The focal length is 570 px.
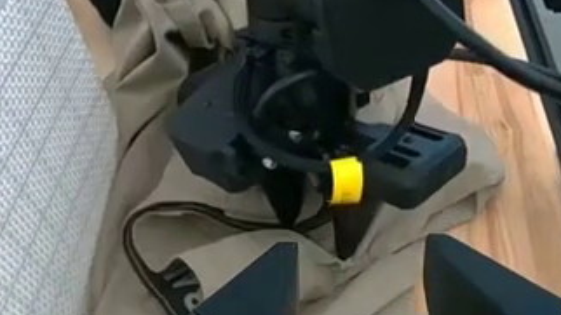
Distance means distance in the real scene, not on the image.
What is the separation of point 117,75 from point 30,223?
0.231 metres

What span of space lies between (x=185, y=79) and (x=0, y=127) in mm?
213

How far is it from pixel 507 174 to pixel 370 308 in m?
0.142

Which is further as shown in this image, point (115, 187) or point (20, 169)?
point (115, 187)

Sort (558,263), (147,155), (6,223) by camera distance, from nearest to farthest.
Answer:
(6,223) → (558,263) → (147,155)

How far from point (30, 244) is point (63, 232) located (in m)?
0.034

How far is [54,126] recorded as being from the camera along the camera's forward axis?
322 millimetres

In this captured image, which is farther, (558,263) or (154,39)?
(154,39)

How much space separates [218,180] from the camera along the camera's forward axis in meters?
0.311

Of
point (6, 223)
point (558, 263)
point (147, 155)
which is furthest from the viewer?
point (147, 155)

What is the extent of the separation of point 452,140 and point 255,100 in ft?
0.356

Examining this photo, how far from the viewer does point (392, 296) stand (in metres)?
0.355

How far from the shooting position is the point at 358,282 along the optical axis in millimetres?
365

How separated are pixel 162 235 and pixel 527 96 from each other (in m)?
0.300

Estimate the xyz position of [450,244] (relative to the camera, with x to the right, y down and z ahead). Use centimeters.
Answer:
(3.1, 1.6, 10.1)

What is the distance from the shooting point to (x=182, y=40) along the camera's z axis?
477 millimetres

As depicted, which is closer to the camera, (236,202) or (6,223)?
(6,223)

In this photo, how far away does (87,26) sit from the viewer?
0.585 metres

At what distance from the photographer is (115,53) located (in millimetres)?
523

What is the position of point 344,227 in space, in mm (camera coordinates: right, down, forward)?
(41, 45, 358)

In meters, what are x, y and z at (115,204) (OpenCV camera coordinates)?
(-0.119, 0.034, 0.415)

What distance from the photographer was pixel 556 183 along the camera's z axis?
38.6 centimetres

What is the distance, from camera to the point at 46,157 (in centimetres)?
31.6
